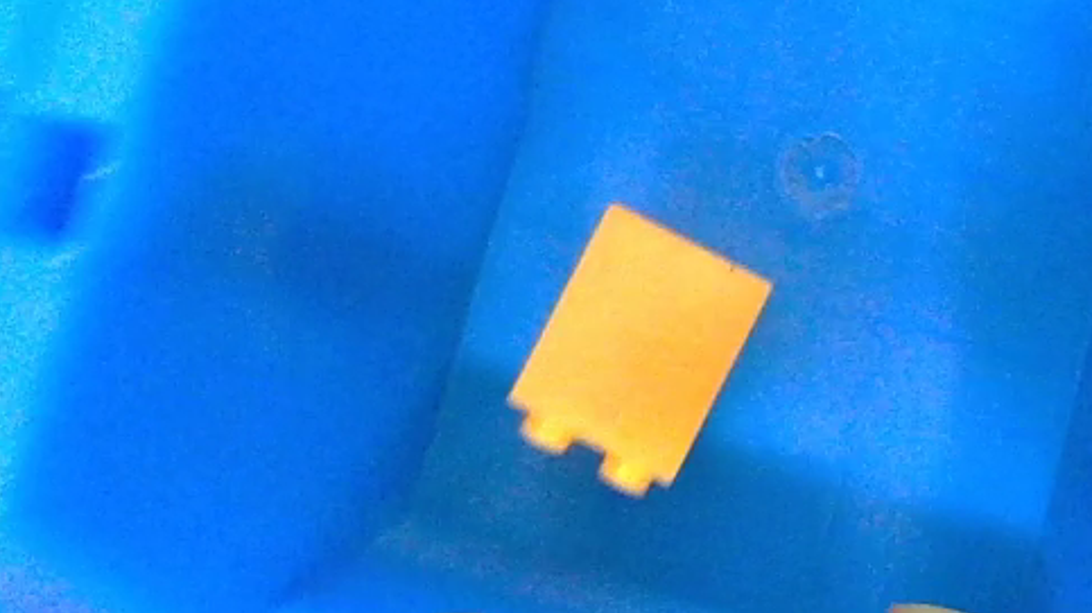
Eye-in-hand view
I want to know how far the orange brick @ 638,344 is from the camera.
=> That's 14.9 cm.
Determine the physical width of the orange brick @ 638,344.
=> 3.1 cm or so.
